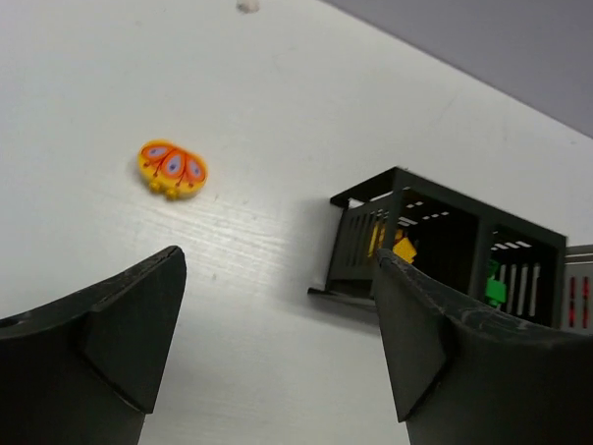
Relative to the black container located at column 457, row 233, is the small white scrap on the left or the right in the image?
left
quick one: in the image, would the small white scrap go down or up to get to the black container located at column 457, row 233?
down
